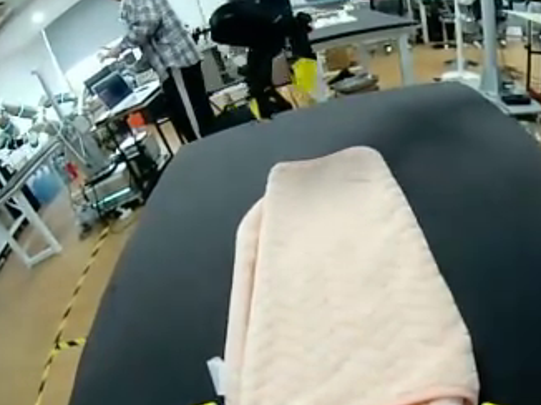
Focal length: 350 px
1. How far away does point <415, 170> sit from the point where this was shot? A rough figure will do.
44 centimeters.
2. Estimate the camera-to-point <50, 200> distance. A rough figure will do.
355 centimeters.
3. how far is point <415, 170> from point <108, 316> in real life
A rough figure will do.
45 centimeters.
